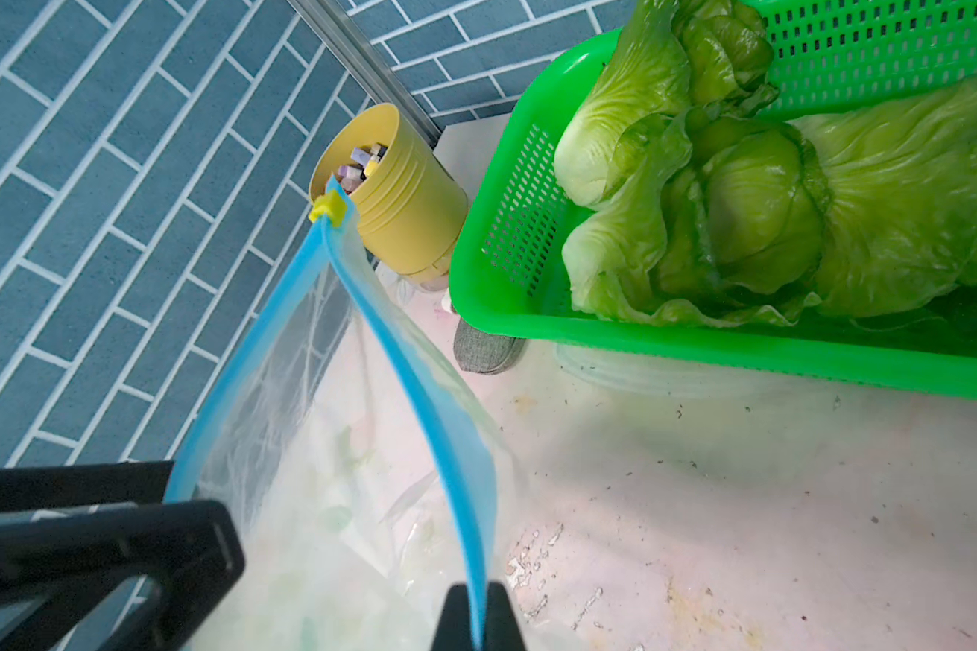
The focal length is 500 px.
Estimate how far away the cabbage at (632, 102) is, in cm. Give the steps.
Physical size: about 14.6 cm
Edge pixels: (580, 204), (671, 30)
Size in pixels = sqrt((671 - 580)^2 + (204 - 30)^2) = 196 px
Distance from the camera = focal length * physical size / size in pixels = 500 * 14.6 / 196 = 37.2 cm
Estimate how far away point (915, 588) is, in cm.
24.8
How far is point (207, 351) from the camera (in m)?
0.582
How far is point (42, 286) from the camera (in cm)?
46.6
